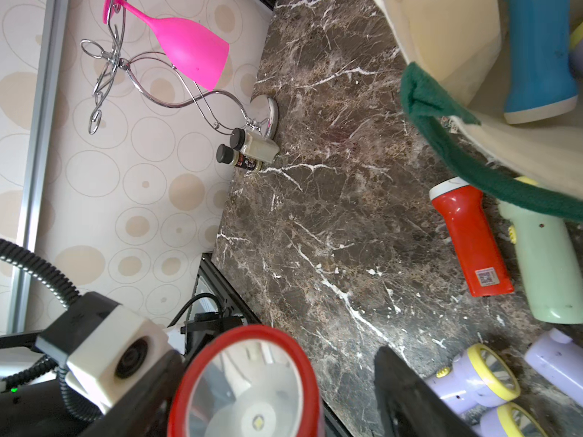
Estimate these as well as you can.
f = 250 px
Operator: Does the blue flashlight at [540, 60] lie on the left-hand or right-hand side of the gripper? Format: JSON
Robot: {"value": "right"}
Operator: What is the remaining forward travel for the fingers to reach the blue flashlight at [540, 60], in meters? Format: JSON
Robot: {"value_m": 0.189}
